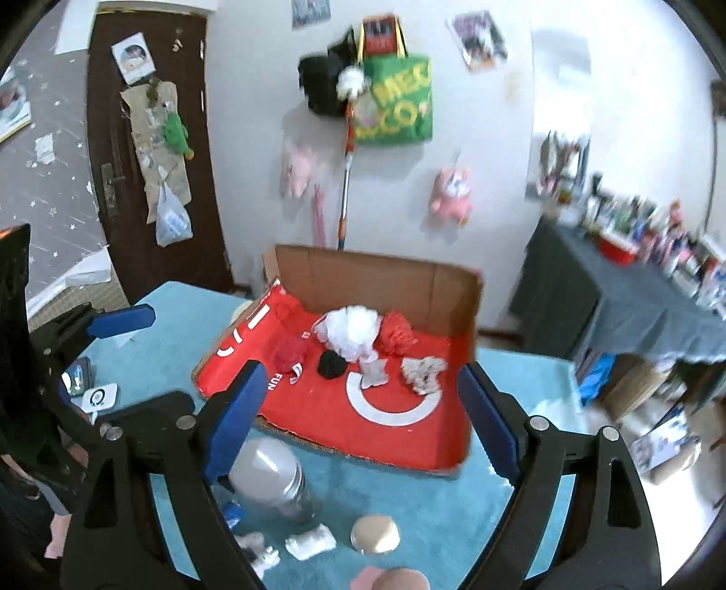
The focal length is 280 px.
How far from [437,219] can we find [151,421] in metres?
1.312

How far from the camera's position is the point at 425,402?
36.2 cm

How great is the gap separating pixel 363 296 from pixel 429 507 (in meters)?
0.347

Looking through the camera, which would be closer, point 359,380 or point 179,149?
point 359,380

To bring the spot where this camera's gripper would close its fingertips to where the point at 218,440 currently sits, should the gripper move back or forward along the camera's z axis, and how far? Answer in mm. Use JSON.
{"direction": "back", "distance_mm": 63}

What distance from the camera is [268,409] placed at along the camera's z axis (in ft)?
1.150

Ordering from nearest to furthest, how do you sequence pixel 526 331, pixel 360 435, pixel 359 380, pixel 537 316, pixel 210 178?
pixel 360 435, pixel 359 380, pixel 537 316, pixel 526 331, pixel 210 178

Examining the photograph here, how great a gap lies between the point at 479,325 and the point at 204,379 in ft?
4.749

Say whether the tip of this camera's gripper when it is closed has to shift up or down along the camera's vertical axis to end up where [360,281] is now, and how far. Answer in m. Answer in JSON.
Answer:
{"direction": "up", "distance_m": 0.050}

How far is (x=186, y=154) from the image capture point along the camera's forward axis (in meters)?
1.195

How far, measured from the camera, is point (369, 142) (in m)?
1.030

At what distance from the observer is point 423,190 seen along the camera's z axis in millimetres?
1207

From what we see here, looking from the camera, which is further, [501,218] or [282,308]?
[501,218]

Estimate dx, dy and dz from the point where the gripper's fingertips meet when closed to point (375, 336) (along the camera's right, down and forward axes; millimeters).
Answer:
(21, 35, 297)

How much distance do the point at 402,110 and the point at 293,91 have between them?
0.636 m

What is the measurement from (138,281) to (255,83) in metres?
1.219

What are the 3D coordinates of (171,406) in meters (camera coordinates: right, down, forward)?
(-0.086, 0.053, 0.098)

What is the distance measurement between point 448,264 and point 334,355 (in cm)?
21.6

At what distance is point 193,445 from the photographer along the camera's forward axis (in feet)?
0.198

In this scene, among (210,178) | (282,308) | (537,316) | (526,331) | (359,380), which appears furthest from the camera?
(210,178)

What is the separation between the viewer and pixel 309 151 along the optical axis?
1.243 meters

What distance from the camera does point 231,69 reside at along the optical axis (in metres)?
1.104

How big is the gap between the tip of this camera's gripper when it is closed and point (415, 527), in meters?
0.243

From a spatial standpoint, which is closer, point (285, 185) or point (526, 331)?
point (526, 331)

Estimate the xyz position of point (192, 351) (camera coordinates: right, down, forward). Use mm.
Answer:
(-314, 115, 447)

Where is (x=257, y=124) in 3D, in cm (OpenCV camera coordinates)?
(-56.6, -90.2, 126.0)

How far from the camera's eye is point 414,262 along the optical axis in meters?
0.422
